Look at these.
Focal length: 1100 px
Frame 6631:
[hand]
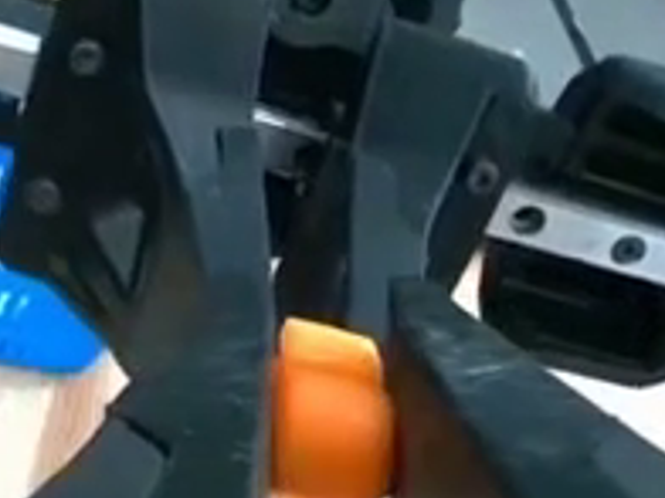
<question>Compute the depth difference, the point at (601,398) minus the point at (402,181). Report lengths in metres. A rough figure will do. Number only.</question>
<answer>0.42</answer>
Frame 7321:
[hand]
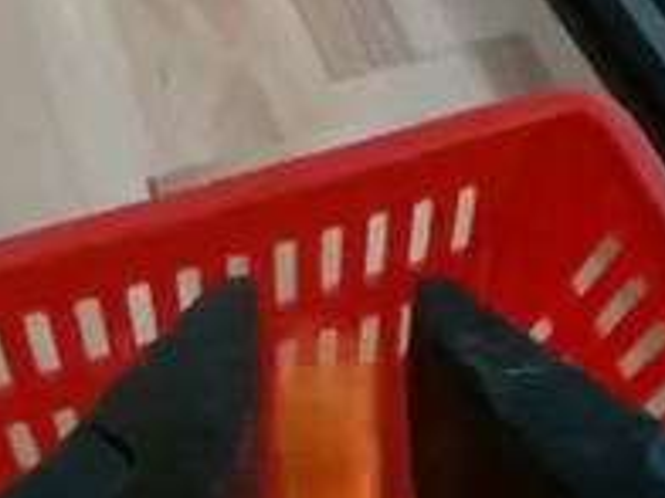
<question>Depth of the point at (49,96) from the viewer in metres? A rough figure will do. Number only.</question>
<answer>0.22</answer>
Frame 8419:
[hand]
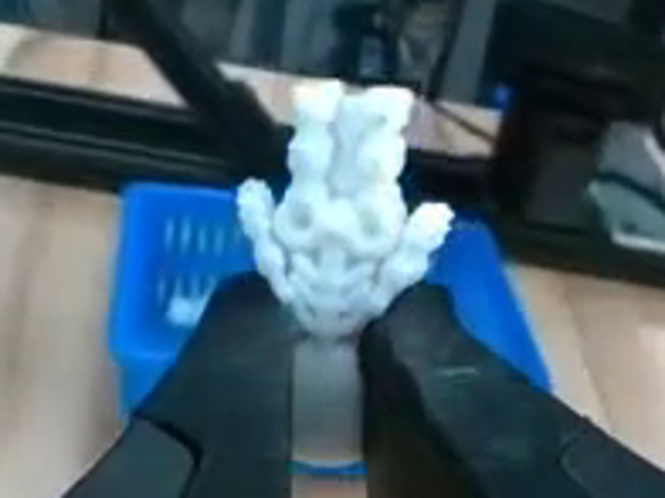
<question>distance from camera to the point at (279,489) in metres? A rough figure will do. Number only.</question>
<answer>0.07</answer>
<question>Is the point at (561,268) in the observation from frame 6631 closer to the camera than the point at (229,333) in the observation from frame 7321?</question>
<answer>No</answer>
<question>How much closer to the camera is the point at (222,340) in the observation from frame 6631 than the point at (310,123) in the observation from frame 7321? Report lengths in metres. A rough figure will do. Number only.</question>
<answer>0.13</answer>
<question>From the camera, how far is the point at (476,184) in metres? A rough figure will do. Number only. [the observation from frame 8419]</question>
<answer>0.59</answer>
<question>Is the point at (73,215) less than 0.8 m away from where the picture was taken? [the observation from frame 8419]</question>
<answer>Yes</answer>
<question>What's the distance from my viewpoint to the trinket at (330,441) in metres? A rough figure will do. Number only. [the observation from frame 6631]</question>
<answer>0.10</answer>
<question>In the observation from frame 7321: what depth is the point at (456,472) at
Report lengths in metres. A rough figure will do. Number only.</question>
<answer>0.09</answer>
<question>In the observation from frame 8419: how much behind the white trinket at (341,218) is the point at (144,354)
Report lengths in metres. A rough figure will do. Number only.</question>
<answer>0.26</answer>
